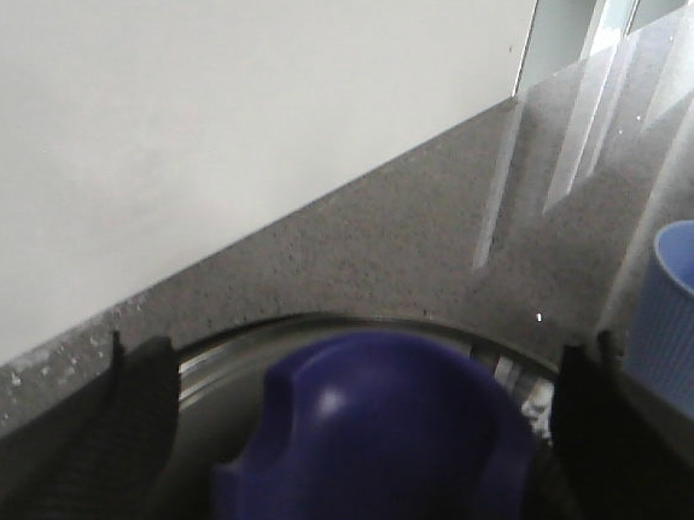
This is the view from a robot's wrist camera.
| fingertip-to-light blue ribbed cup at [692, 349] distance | 250 mm |
